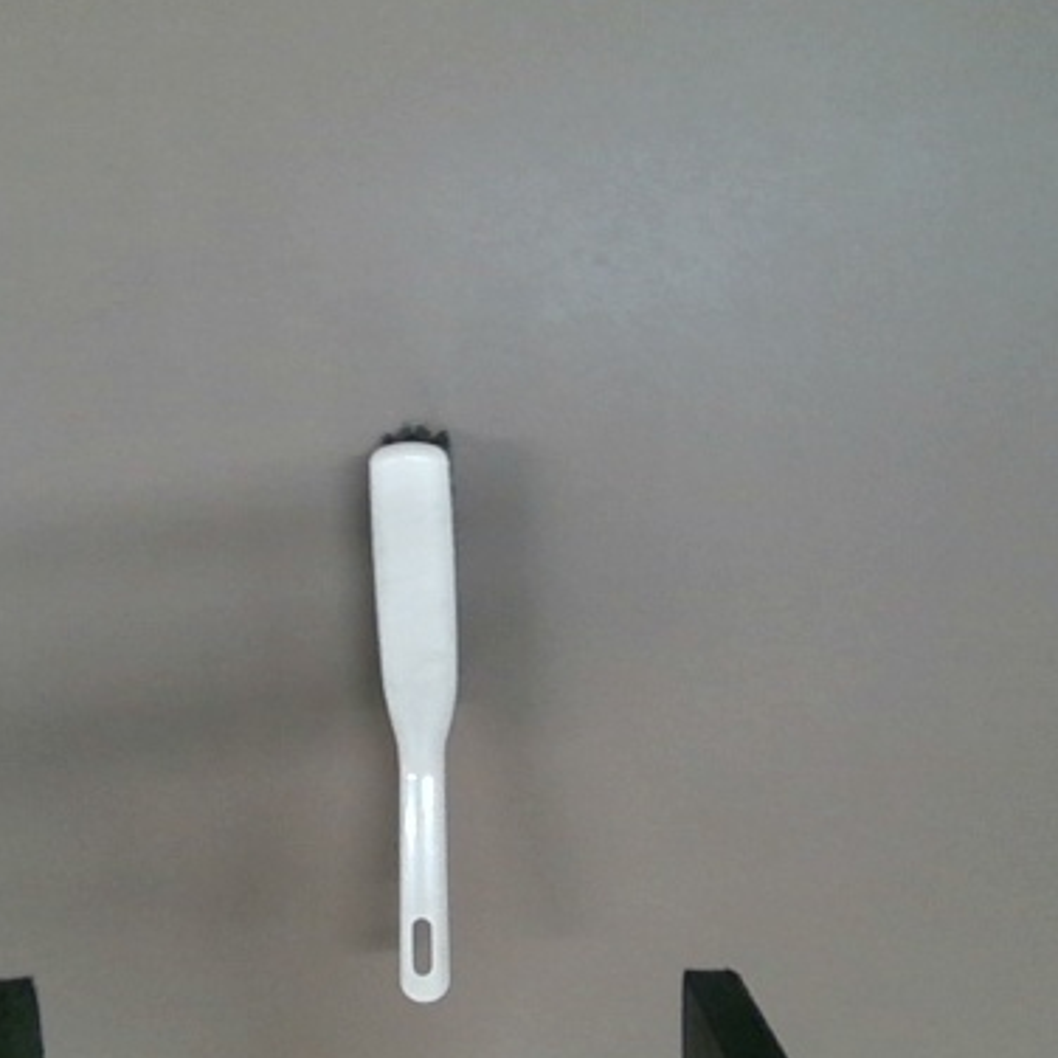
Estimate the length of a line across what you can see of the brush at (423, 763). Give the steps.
True size ≈ 28.5 cm
Endpoints: (407, 438), (435, 1000)
Apparent size = √((435 - 407)² + (1000 - 438)²) = 563 px
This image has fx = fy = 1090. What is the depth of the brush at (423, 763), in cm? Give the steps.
Depth = focal length × true size / apparent size = 1090 × 28.5 / 563 = 55.2 cm
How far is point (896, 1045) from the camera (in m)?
0.629
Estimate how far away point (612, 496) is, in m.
0.566
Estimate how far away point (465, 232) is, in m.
0.540
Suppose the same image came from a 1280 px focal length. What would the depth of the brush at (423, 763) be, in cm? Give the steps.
Depth = focal length × true size / apparent size = 1280 × 28.5 / 563 = 64.8 cm
